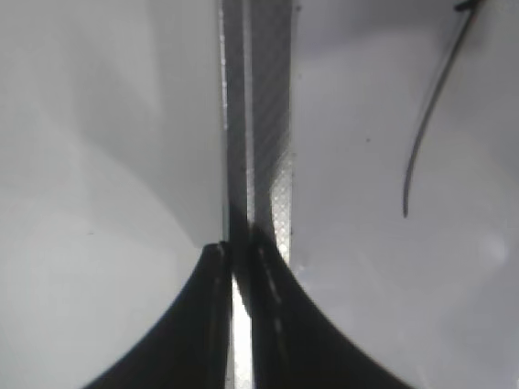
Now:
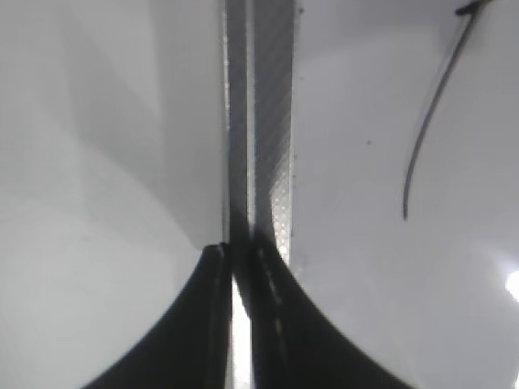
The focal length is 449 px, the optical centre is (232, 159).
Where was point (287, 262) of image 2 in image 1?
[287, 260]
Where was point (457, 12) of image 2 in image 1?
[456, 8]
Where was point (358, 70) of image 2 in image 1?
[357, 68]
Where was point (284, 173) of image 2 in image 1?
[283, 171]
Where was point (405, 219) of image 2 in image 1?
[405, 216]
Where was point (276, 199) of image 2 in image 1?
[276, 198]
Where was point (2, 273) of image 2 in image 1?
[7, 270]
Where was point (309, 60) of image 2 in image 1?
[308, 58]
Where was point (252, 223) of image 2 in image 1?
[251, 222]
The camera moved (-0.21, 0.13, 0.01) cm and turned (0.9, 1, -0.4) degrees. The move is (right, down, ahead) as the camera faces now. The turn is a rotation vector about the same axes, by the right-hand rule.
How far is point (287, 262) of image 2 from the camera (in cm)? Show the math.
Match in image 1: (287, 260)
Lens distortion: small
Corrected for the turn = (287, 260) rotated by (-0.9, -1, 0.4) degrees = (279, 268)
Shift in x = 279 - 287 = -8 px, too small to triangulate
Estimated depth: about 11.7 cm
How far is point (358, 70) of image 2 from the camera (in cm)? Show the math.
Match in image 1: (357, 68)
Lens distortion: small
Corrected for the turn = (357, 68) rotated by (-0.9, -1, 0.4) degrees = (349, 77)
Shift in x = 349 - 358 = -9 px, too small to triangulate
Estimated depth: about 10.4 cm
